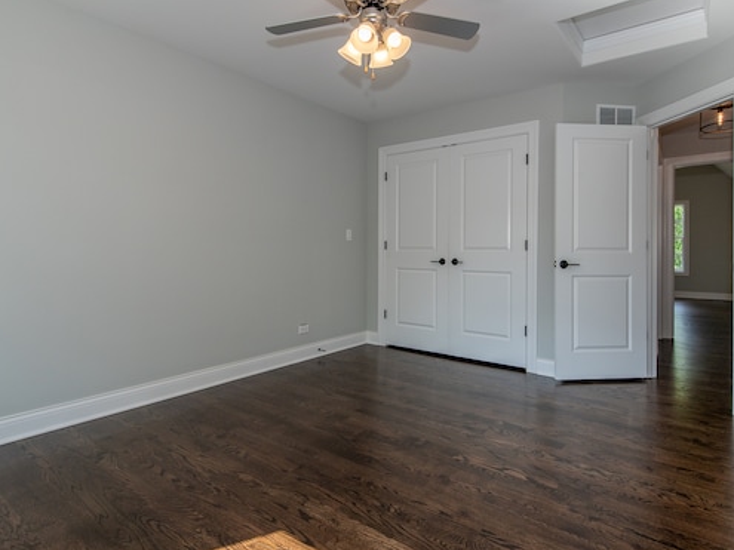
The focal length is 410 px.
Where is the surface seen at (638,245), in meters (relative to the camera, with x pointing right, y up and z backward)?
(2.31, 0.25, -3.38)

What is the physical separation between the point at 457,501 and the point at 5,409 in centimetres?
257

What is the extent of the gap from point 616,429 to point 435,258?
7.80ft

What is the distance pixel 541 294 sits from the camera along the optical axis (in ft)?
12.2

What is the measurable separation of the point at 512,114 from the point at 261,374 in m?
3.31

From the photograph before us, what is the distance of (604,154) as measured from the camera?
3390 millimetres

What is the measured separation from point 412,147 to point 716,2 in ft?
8.82

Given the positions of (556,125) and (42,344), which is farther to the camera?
(556,125)

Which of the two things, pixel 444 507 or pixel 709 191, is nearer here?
pixel 444 507

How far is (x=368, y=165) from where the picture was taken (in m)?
4.90

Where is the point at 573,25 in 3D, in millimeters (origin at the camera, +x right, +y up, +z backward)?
(1473, 1773, -2857)

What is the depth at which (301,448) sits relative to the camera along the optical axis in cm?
233

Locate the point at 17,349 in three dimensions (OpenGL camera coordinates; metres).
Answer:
(-2.02, -0.43, -2.53)

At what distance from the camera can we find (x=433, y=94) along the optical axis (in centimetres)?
388

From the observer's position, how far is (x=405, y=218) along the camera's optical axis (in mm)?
4613

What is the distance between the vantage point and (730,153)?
521 cm

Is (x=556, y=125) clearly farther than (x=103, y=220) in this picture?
Yes

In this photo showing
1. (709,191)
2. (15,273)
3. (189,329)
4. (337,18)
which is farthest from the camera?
(709,191)

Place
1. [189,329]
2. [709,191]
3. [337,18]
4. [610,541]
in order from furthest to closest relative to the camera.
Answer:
[709,191], [189,329], [337,18], [610,541]

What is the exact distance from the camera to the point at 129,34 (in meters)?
2.95

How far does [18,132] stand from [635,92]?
4.54m

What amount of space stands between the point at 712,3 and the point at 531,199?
1747mm

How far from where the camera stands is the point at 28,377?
8.45ft
